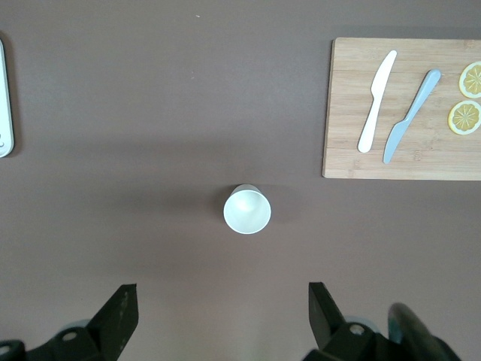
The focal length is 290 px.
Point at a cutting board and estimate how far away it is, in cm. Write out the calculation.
Position in the image: (430, 152)
Endpoints: (401, 178), (404, 39)
Size in the image = √((404 - 401)² + (178 - 39)²) = 139 px
Actual size ≈ 24.1 cm
Depth = focal length · actual size / size in the image = 290 · 24.1 / 139 = 50.3 cm
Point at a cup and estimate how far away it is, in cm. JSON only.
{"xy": [246, 208], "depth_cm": 54.8}
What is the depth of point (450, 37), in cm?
49.5
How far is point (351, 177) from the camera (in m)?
0.54
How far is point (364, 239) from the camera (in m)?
0.58
